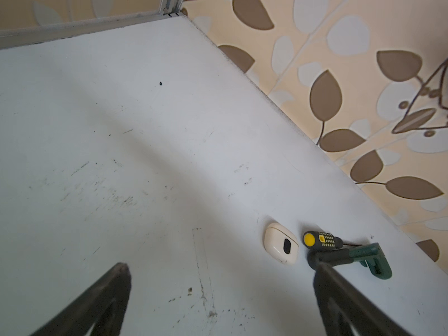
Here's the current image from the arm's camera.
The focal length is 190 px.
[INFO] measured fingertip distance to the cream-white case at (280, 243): 0.183 m
